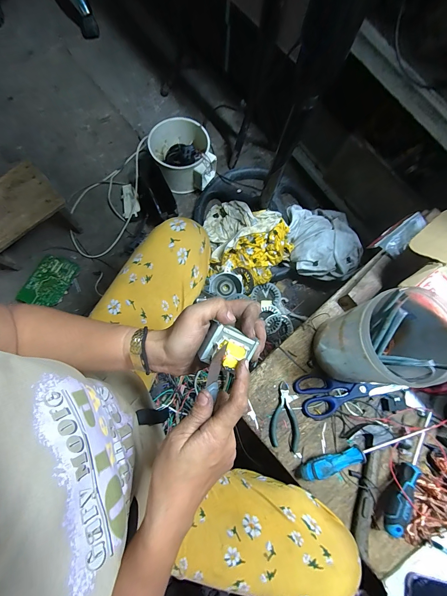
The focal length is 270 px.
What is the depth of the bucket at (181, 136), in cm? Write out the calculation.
Edges: (165, 119), (204, 188)
Actual size across the view ≈ 27.0 cm
Apparent size = √((204 - 165)² + (188 - 119)²) = 79 px
Depth = focal length · actual size / apparent size = 270 · 27.0 / 79 = 92.3 cm
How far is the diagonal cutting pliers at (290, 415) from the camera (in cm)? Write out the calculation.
Edges: (282, 382), (295, 455)
Actual size across the view ≈ 13.6 cm
Apparent size = √((295 - 282)² + (455 - 382)²) = 74 px
Depth = focal length · actual size / apparent size = 270 · 13.6 / 74 = 49.6 cm
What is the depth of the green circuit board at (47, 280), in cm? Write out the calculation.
Edges: (65, 257), (33, 304)
Actual size across the view ≈ 17.8 cm
Apparent size = √((65 - 33)² + (304 - 257)²) = 57 px
Depth = focal length · actual size / apparent size = 270 · 17.8 / 57 = 84.3 cm
